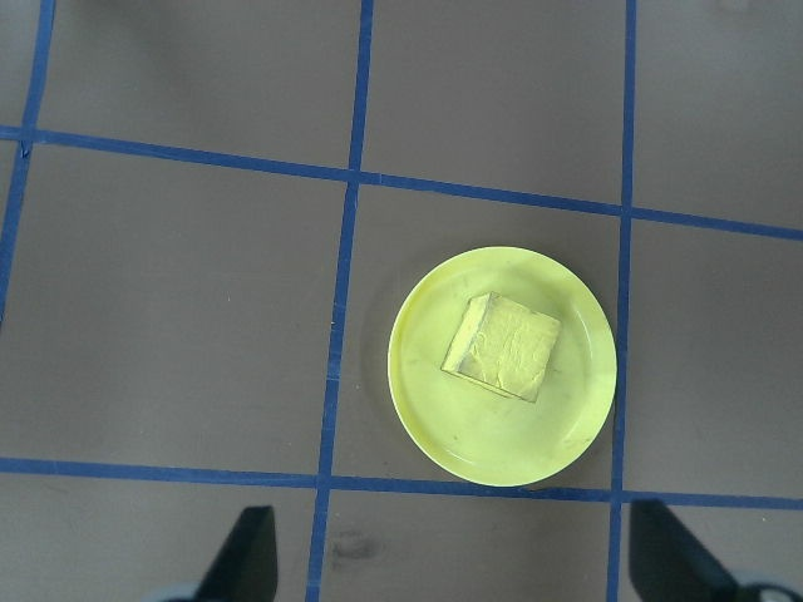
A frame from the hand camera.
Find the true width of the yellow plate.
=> 183 millimetres
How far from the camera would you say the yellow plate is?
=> 454 millimetres
